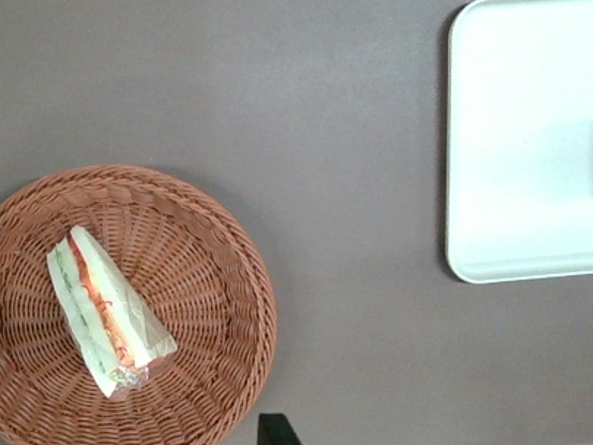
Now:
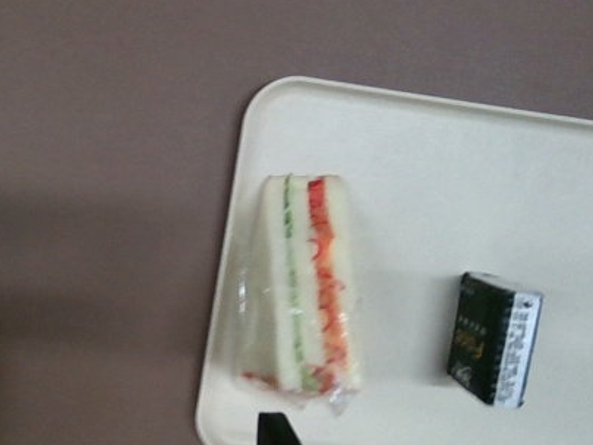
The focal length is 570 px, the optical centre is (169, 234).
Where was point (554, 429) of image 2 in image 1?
out of view
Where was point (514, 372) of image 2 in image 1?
out of view
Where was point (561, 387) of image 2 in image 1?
out of view
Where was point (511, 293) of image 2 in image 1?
out of view
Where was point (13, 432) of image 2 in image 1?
[316, 303]
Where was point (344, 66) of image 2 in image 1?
out of view
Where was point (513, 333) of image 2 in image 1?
out of view
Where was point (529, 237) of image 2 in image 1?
out of view
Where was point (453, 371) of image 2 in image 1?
out of view
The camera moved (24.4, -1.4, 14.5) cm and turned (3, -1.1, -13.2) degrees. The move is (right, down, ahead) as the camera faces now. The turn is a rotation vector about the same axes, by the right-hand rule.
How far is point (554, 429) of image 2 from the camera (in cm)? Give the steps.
Same point in image 1: out of view, so can't triangulate
Depth ≈ 39.6 cm
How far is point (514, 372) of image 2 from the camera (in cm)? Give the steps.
Same point in image 1: out of view, so can't triangulate
Depth ≈ 32.9 cm
